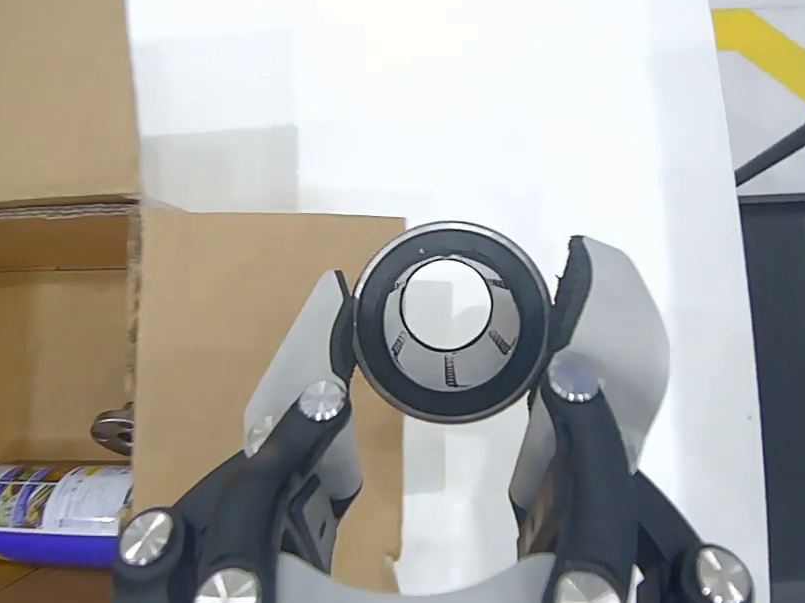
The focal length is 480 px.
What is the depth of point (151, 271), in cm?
21.3
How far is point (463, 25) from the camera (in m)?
0.378
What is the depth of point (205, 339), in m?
0.211
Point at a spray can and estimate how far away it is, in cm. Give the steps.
Location: (26, 514)
Edge pixels: (21, 562), (23, 464)
Apparent size = √((23 − 21)² + (562 − 464)²) = 98 px
Physical size ≈ 6.5 cm
Depth = focal length × physical size / apparent size = 480 × 6.5 / 98 = 31.8 cm
